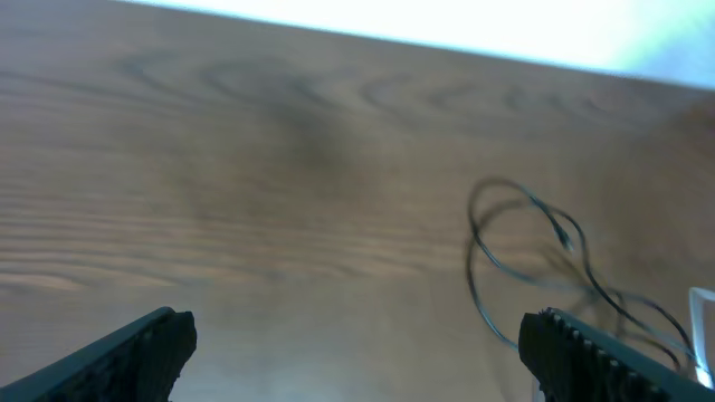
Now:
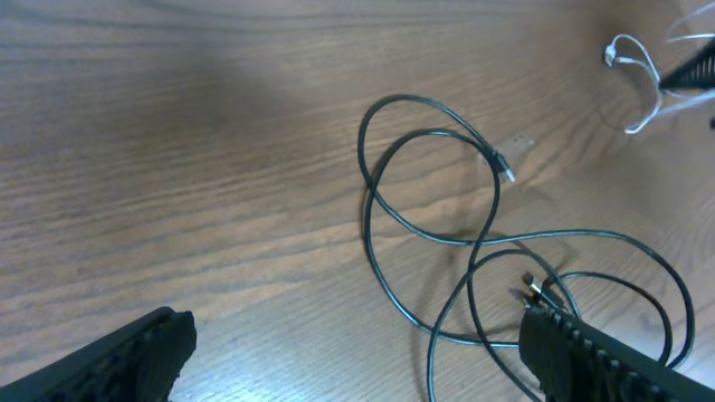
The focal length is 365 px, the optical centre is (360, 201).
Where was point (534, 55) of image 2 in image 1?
[605, 173]
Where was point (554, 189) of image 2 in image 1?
[607, 270]
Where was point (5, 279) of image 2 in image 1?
[289, 221]
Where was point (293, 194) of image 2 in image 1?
[427, 221]
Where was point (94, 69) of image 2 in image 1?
[344, 132]
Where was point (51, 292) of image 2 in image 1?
[305, 233]
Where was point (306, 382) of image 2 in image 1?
[414, 331]
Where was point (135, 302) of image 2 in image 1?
[338, 251]
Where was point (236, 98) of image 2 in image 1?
[407, 161]
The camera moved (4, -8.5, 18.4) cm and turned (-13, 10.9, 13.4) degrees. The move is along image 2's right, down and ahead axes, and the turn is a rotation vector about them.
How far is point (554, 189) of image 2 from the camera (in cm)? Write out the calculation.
In image 1: (607, 270)
Lens distortion: small
Corrected for the turn = (607, 270) rotated by (13, -10.9, -13.4) degrees = (516, 139)
Parallax in y = 139 − 189 = -50 px
Pixels from centre = 139 − 201 = -62 px
Depth = (focal length × move down − pixels from centre × move ahead) / parallax = (365 × (-8.5) − (-62) × 18.4) / (-50) = (-3102.5 − (-1140.8)) / (-50) = -1961.7 / (-50) = 39.2 cm
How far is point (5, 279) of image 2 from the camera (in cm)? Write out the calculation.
In image 1: (289, 221)
Lens distortion: small
Corrected for the turn = (289, 221) rotated by (13, -10.9, -13.4) degrees = (210, 162)
Parallax in x = 210 − 5 = 205 px
Pixels from centre = 210 − 360 = -150 px
Depth = (focal length × move right − pixels from centre × move ahead) / parallax = (365 × 4 − (-150) × 18.4) / 205 = (1460 − (-2760)) / 205 = 4220 / 205 = 20.6 cm
